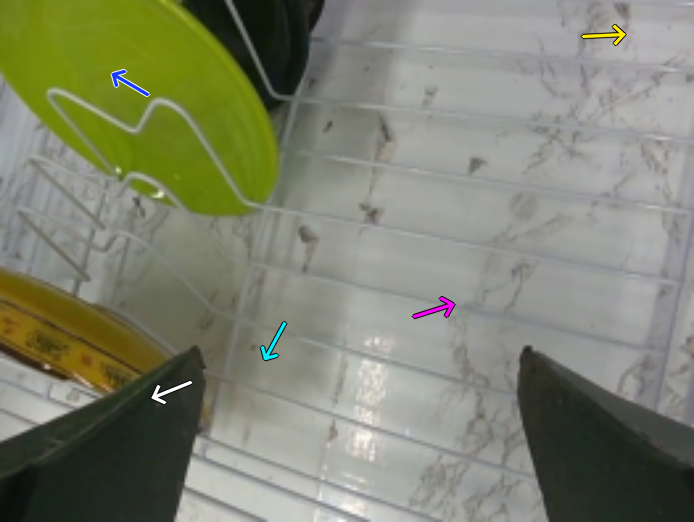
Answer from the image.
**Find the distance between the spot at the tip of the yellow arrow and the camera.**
0.260 metres

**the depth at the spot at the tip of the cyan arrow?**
0.297 metres

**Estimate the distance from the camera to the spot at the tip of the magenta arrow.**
0.266 metres

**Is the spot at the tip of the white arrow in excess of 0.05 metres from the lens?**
Yes

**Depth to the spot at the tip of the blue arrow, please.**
0.254 metres

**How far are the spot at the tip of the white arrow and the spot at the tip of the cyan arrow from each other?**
0.184 metres

